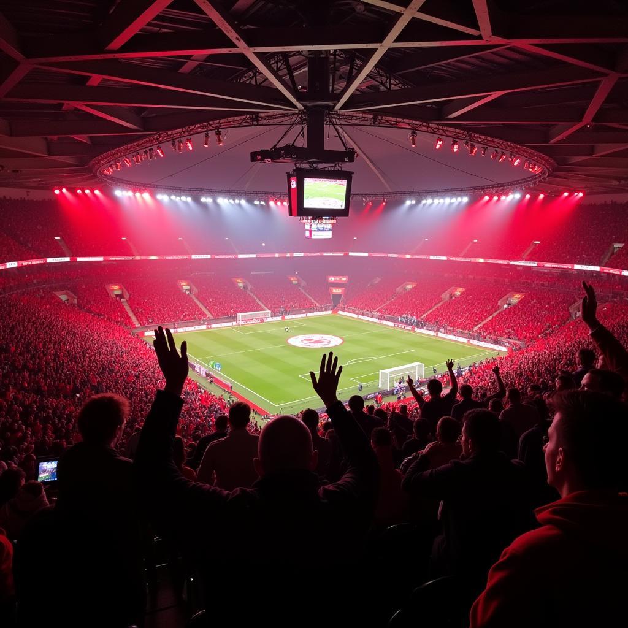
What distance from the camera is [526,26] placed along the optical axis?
8000mm

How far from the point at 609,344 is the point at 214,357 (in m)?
32.2

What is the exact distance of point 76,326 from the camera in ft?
89.7

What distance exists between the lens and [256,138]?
32688 millimetres

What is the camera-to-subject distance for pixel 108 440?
8.74ft

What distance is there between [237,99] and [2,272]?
3123cm

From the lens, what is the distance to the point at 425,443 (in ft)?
22.1

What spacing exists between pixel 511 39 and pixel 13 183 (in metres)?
36.0

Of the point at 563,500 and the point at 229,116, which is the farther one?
the point at 229,116

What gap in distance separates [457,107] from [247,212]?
49.4 metres

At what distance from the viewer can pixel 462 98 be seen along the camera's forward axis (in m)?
13.6

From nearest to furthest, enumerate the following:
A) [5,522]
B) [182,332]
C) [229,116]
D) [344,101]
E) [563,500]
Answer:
[563,500], [5,522], [344,101], [229,116], [182,332]

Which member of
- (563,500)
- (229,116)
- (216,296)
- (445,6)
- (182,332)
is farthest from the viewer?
(216,296)

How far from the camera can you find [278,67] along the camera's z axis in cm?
1353

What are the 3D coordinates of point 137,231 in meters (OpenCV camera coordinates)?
(-20.78, -9.69, 50.75)

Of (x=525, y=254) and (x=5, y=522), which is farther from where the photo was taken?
(x=525, y=254)

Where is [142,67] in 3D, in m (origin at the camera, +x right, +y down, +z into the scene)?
(-4.11, -5.90, 10.35)

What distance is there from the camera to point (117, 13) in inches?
302

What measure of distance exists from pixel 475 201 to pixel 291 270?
26363mm

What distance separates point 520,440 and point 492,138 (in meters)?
15.0

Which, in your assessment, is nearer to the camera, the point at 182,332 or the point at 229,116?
the point at 229,116

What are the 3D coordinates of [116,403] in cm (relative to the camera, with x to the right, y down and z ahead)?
(-129, 59, 282)

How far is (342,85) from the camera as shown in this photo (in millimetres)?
16969
